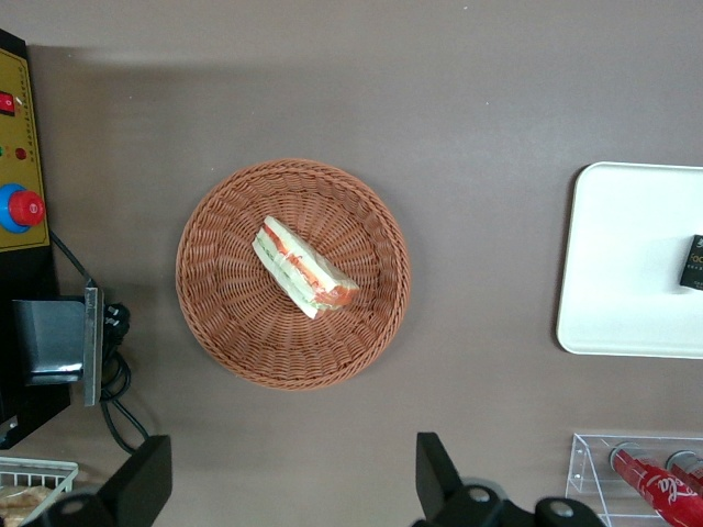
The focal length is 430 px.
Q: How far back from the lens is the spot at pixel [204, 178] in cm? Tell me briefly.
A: 56.3 centimetres from the camera.
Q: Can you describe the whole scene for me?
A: A round woven basket holding a sandwich is in the middle of a grey surface. To the right are a white tray with a small black item on it and a clear bin with red cans, while a black and yellow device with a red button is on the left. Black gripper fingers reach in from the bottom edge.
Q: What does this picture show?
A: A sandwich sits in a round wicker basket on a grey surface, with a white tray, red cans and some equipment around it.
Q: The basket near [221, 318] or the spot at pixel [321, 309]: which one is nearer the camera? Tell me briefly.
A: Looks like the spot at pixel [321, 309].
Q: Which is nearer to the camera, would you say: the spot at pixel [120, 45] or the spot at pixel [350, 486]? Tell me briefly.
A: Closer: the spot at pixel [120, 45]
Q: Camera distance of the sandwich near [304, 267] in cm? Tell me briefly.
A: The sandwich near [304, 267] sits about 47.9 centimetres away.
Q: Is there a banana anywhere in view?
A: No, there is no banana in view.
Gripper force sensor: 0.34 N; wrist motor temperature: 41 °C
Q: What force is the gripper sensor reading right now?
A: 0.34 N
